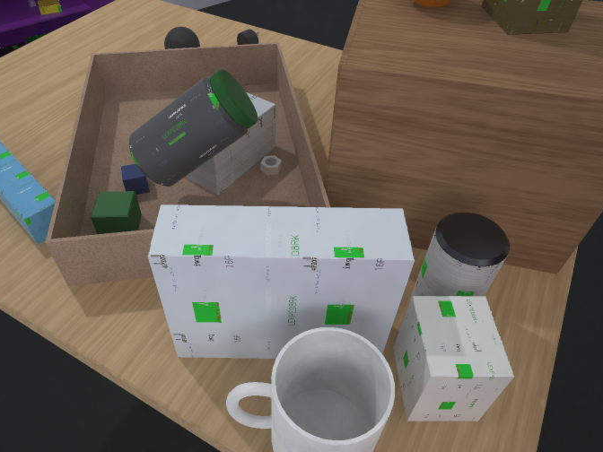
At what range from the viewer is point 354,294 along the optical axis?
403 millimetres

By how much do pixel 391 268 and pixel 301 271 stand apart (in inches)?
2.78

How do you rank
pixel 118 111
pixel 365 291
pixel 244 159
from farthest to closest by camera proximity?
1. pixel 118 111
2. pixel 244 159
3. pixel 365 291

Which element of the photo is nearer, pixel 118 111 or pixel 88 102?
pixel 88 102

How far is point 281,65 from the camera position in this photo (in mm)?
760

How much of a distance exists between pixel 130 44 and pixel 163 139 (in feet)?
1.66

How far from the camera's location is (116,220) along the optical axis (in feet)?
1.80

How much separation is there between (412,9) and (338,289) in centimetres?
33.4

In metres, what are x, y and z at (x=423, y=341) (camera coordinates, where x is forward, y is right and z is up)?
(0.402, 0.100, -0.095)

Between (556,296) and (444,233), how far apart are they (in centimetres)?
20.4

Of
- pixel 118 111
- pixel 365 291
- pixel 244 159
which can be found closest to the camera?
pixel 365 291

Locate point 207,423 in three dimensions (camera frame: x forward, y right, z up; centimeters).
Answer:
(43.7, -8.6, -18.2)

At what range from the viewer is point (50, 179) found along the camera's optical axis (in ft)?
2.13

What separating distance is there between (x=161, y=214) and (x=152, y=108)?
442 mm

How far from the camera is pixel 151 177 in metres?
0.55

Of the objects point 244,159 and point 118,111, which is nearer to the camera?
point 244,159

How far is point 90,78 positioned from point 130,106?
0.08 m

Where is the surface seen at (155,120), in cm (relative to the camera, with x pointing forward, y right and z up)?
(53.6, -16.5, 11.9)

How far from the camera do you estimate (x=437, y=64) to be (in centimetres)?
45.3

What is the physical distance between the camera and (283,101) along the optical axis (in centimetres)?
78.0

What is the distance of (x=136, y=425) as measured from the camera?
1282 millimetres

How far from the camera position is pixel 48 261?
55.4cm
